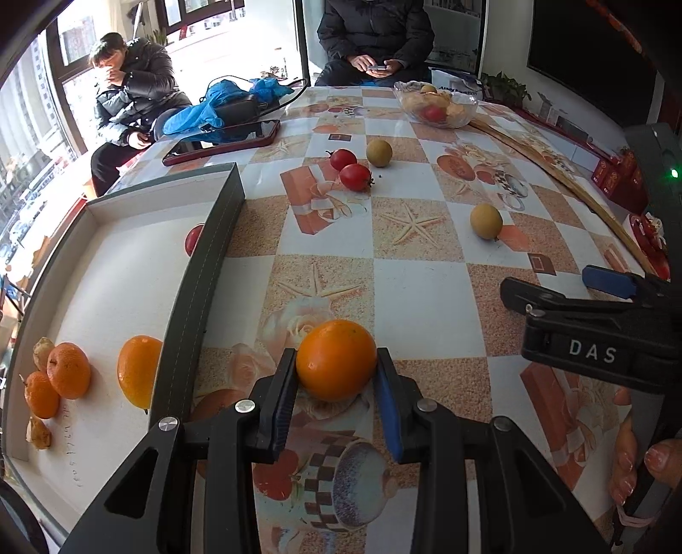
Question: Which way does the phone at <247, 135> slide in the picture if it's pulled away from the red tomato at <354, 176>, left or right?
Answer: left

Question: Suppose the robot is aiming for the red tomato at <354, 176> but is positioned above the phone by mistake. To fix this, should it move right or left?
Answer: right

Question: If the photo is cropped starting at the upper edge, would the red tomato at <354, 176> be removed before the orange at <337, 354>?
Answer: yes

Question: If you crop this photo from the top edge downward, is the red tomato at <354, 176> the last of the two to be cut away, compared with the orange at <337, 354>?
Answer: no

